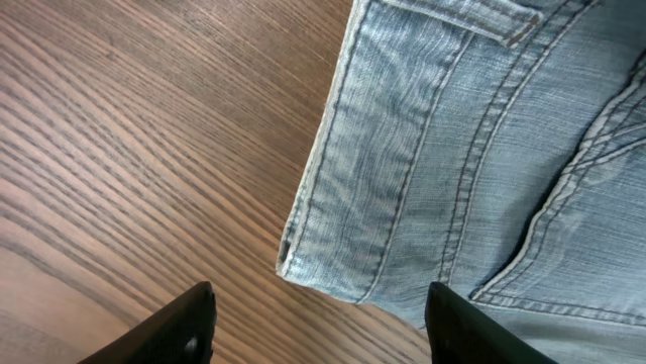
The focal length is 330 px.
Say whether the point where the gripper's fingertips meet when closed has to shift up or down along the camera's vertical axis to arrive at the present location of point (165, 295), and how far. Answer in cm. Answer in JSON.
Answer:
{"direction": "down", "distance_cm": 3.3}

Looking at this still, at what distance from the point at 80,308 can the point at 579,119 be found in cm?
29.3

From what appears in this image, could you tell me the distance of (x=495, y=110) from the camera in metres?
0.154

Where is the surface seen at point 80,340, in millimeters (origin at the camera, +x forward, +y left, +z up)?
(201, 151, -97)

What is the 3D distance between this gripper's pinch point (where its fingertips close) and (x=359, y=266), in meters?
0.082

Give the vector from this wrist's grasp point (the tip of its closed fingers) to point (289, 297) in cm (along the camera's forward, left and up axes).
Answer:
(10.1, 2.0, -3.5)

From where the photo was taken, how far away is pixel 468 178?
165 mm

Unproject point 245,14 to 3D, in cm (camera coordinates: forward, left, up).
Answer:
(14.9, 3.6, 7.7)

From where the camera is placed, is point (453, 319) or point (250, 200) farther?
point (250, 200)

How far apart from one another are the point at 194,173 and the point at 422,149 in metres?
0.117

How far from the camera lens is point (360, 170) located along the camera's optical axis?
0.534 ft

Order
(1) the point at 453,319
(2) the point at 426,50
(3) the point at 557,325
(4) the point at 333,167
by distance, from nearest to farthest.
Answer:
1. (1) the point at 453,319
2. (2) the point at 426,50
3. (4) the point at 333,167
4. (3) the point at 557,325

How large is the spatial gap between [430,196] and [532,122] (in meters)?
0.060

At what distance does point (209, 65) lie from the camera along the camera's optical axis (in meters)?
0.155

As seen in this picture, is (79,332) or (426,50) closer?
(426,50)

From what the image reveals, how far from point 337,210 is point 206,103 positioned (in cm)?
8.4

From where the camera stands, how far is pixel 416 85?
5.85 inches

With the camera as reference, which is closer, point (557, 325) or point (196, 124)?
point (196, 124)

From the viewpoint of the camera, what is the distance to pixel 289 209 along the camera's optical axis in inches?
7.03

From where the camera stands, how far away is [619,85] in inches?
6.14

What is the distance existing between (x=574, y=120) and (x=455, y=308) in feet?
0.452

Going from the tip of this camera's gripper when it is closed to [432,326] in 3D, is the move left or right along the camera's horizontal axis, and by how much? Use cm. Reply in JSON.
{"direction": "right", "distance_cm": 3.1}

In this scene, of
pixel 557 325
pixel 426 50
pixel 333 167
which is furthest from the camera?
pixel 557 325

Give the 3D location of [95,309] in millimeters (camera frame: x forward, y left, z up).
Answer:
(194, 137, -76)

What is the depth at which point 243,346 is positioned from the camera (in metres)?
0.207

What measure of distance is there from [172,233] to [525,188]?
191mm

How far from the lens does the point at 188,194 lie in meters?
0.174
